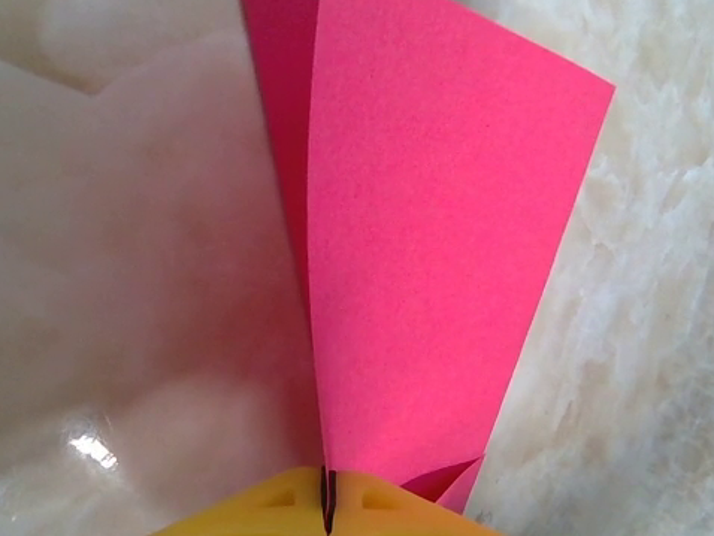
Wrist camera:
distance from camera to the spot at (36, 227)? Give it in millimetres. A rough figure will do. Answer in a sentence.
Measured from the camera, the spot at (36, 227) is 91 millimetres away.
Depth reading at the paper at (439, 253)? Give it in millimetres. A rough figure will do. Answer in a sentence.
From the viewpoint of this photo, the paper at (439, 253) is 149 millimetres away.
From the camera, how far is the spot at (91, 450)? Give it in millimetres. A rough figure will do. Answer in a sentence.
The distance between the lens and the spot at (91, 450) is 104 millimetres.
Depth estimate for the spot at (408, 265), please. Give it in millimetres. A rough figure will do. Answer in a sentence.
From where the picture was taken, the spot at (408, 265) is about 142 millimetres away.
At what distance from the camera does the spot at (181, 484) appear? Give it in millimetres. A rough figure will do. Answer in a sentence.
The spot at (181, 484) is at a depth of 119 millimetres.
